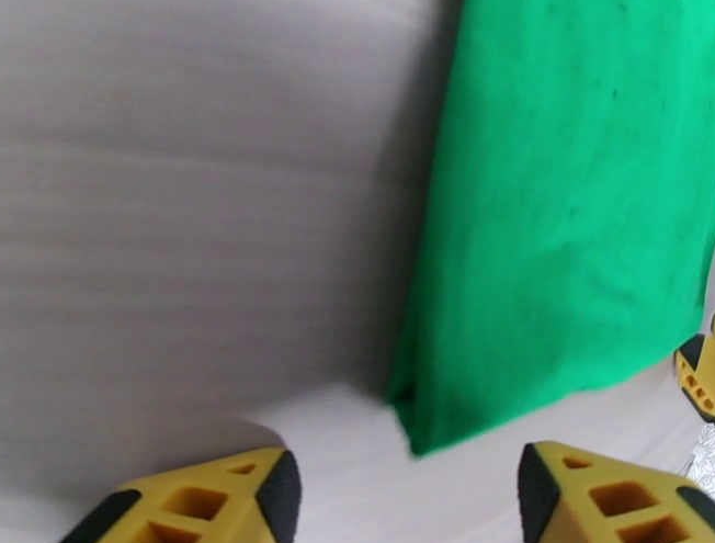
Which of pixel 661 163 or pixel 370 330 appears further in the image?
pixel 661 163

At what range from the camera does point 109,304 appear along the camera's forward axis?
0.066 metres

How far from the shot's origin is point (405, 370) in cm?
10.4

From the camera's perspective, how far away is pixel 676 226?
174 millimetres

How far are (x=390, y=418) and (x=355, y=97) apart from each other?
0.073 m

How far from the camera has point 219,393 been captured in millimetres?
81

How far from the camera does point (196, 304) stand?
0.245 feet

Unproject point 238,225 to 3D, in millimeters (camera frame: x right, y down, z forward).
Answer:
(-20, -8, 76)

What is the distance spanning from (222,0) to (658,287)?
0.203 m

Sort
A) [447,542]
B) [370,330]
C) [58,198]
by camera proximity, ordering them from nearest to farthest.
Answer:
1. [58,198]
2. [370,330]
3. [447,542]

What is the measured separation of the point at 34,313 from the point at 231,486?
44mm

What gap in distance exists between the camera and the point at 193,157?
6.8 cm

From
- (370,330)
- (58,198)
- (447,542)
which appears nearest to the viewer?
(58,198)

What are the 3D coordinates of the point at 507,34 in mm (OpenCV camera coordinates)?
(34, -54, 91)

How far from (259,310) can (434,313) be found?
1.52 inches

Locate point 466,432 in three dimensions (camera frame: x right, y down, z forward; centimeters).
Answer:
(2.8, 4.3, 11.5)

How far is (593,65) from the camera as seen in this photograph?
11.1 centimetres

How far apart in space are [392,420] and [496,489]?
0.243 ft

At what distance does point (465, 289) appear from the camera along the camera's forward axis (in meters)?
0.105

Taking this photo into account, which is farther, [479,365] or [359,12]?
[479,365]

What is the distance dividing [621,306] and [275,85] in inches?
5.95

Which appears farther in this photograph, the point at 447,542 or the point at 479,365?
the point at 447,542

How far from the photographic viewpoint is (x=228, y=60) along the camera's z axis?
6.7 centimetres
